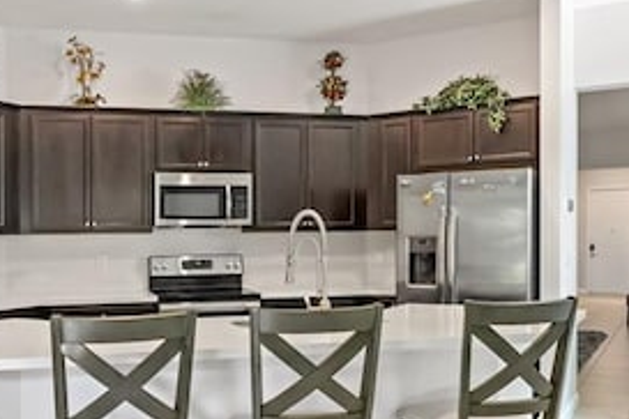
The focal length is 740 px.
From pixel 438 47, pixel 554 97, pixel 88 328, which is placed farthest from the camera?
pixel 438 47

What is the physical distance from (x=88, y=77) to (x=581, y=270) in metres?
9.84

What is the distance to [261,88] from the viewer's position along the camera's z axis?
6120mm

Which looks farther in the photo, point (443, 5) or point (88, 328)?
point (443, 5)

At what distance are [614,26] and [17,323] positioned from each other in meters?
4.30

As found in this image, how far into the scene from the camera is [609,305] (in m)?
12.1

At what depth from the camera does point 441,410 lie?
113 inches

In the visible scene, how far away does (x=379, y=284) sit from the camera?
20.5ft

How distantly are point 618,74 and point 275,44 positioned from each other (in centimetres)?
256

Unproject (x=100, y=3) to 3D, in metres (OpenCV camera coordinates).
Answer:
(-1.47, -1.40, 5.01)

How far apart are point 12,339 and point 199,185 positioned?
293cm

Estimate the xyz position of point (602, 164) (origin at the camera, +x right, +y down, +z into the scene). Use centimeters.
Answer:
(444, -67, 1214)

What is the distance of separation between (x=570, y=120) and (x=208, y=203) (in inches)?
103

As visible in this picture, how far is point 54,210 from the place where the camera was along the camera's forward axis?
5.28 meters

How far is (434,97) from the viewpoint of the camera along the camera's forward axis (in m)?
5.74

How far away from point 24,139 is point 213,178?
1.41m

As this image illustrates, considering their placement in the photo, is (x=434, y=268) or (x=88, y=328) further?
(x=434, y=268)

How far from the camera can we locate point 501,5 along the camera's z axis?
534cm

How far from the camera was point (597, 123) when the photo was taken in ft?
35.6

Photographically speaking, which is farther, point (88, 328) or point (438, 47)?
point (438, 47)

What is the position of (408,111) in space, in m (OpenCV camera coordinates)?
(0.70, -0.74, 5.82)

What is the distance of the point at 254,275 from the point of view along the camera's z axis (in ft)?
19.9

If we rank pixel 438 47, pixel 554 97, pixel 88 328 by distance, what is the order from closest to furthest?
pixel 88 328 < pixel 554 97 < pixel 438 47
